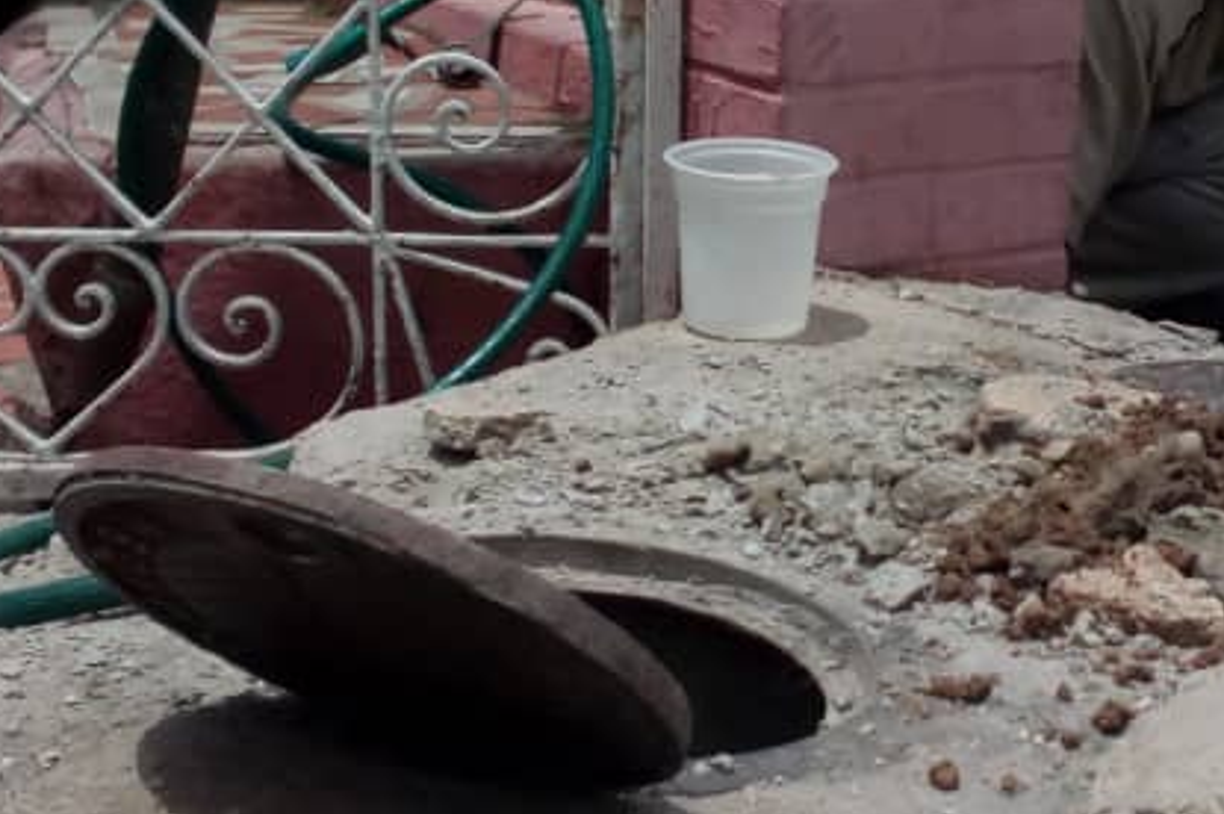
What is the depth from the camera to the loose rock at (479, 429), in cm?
250.8
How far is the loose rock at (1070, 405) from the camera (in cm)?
253.9
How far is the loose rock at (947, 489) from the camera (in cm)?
239.6
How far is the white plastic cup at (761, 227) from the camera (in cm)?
268.6
